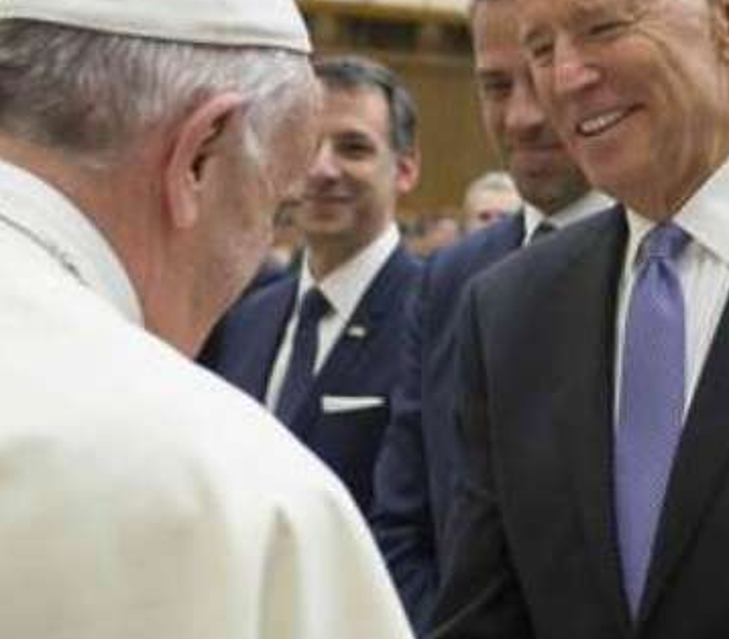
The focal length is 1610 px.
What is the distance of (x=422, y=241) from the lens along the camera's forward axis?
1251 centimetres

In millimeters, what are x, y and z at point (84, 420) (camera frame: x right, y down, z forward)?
(-187, 67, 1069)

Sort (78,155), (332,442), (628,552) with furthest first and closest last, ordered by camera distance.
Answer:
(332,442), (628,552), (78,155)

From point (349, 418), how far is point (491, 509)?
4.23 feet

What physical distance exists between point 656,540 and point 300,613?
68 centimetres

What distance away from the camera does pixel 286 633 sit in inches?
43.2

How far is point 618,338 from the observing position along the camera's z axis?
1.85 metres

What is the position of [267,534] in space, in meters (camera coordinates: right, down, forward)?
(-0.07, 0.15, 1.09)

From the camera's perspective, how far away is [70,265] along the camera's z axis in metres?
1.26

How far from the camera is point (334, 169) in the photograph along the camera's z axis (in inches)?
134

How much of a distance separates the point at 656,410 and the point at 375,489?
1.24 metres

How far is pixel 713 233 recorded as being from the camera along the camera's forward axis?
5.91 ft

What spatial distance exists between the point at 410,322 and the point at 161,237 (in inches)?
72.3

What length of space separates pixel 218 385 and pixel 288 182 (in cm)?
34

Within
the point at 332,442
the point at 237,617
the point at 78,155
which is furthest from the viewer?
the point at 332,442

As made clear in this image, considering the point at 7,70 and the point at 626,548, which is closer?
the point at 7,70

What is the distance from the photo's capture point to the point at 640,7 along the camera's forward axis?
5.92ft

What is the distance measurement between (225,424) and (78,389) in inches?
4.1

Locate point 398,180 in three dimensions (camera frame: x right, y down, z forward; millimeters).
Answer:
(74, -307, 3605)

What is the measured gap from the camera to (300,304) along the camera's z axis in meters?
3.47

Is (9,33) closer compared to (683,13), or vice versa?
(9,33)

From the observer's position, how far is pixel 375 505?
9.64ft
